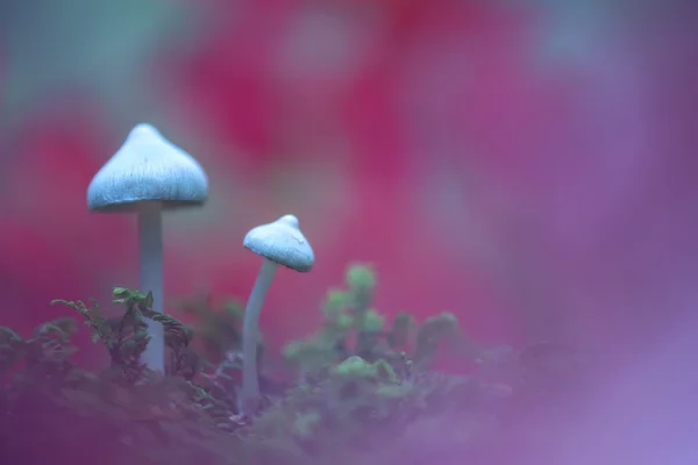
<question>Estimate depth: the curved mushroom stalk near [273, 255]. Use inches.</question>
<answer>Somewhere near 4.8 in.</answer>
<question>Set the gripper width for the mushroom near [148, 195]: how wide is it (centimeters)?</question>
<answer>Maybe 1.8 cm.</answer>
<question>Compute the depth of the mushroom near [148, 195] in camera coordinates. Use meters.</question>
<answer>It's 0.122 m away.</answer>
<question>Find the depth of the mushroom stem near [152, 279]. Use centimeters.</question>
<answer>Approximately 13.8 cm.</answer>
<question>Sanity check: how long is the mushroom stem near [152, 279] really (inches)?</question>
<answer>That's around 1.1 in.</answer>
